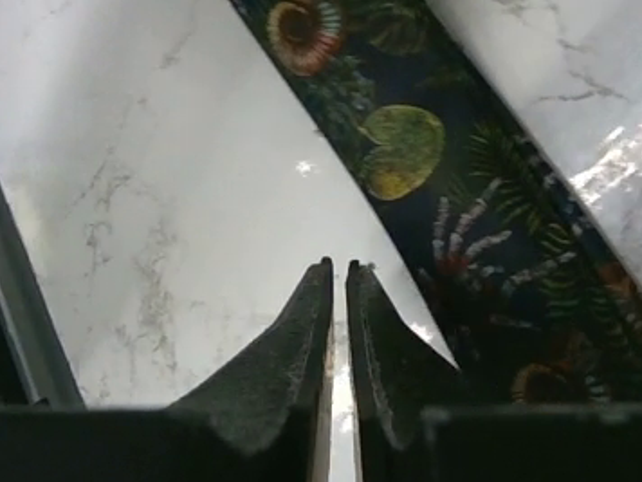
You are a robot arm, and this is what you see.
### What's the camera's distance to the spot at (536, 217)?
The photo places the spot at (536, 217) at a depth of 0.129 m.

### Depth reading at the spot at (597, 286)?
In camera coordinates, the spot at (597, 286) has a depth of 0.124 m.

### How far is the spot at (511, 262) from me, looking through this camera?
The spot at (511, 262) appears at a camera distance of 0.132 m.

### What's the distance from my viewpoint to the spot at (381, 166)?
The spot at (381, 166) has a depth from the camera of 0.149 m.

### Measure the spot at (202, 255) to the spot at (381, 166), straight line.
A string stretched from the spot at (202, 255) to the spot at (381, 166) would measure 0.087 m.

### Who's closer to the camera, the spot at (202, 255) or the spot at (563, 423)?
From the camera's viewpoint, the closer of the spot at (202, 255) and the spot at (563, 423) is the spot at (563, 423).

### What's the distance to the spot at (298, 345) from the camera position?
Looking through the camera, the spot at (298, 345) is about 0.103 m away.

